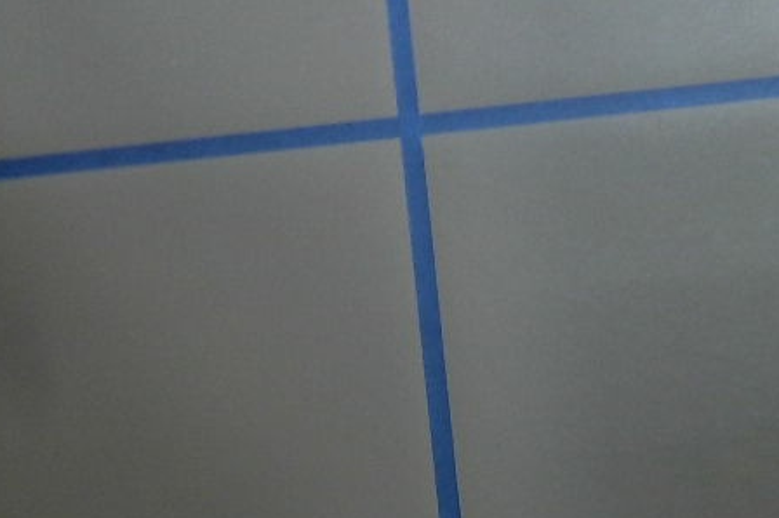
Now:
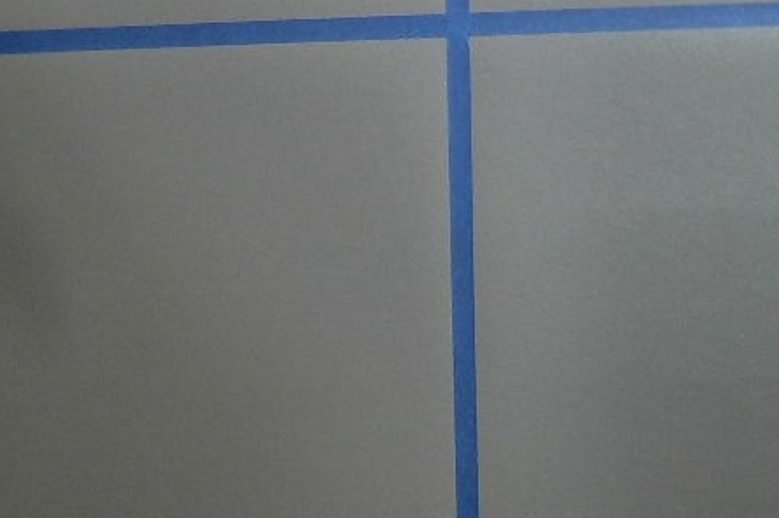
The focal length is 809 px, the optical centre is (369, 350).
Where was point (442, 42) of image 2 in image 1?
[396, 143]
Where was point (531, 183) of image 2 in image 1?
[491, 267]
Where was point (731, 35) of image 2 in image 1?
[667, 116]
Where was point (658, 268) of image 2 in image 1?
[619, 339]
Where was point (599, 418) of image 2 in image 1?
[576, 487]
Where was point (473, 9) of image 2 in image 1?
[423, 110]
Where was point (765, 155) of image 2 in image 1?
[711, 225]
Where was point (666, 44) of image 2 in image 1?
[607, 129]
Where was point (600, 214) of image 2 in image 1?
[560, 292]
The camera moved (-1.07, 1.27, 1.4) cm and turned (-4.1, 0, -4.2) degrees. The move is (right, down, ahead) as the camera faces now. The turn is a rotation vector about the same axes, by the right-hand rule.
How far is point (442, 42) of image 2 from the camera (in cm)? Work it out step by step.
In image 1: (396, 143)
Lens distortion: small
With the camera's turn undone = (396, 143) rotated by (4.1, 0, 4.2) degrees = (414, 83)
Shift in y = 83 − 42 = 41 px
Pixels from centre = 83 − 350 = -267 px
Depth = (focal length × move down − pixels from centre × move ahead) / shift = (809 × 1.27 − (-267) × 1.4) / 41 = (1027.43 − (-373.8)) / 41 = 1401.23 / 41 = 34.2 cm
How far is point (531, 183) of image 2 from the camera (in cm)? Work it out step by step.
In image 1: (491, 267)
Lens distortion: small
With the camera's turn undone = (491, 267) rotated by (4.1, 0, 4.2) degrees = (500, 217)
Shift in y = 217 − 183 = 34 px
Pixels from centre = 217 − 350 = -133 px
Depth = (focal length × move down − pixels from centre × move ahead) / shift = (809 × 1.27 − (-133) × 1.4) / 34 = (1027.43 − (-186.2)) / 34 = 1213.63 / 34 = 35.7 cm
